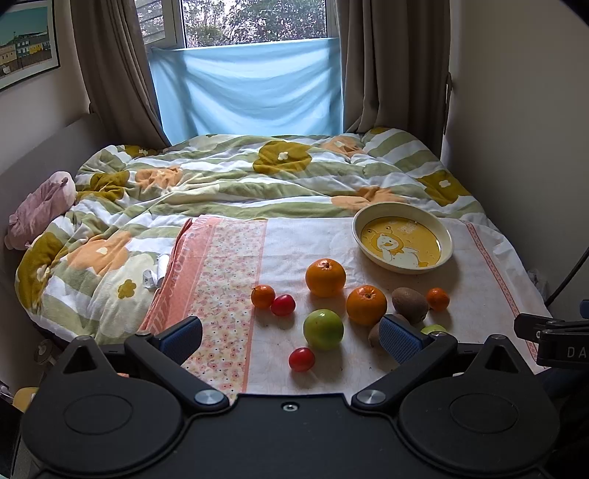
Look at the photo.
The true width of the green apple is 0.053 m.
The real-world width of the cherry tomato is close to 0.033 m.
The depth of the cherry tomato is 0.322 m.
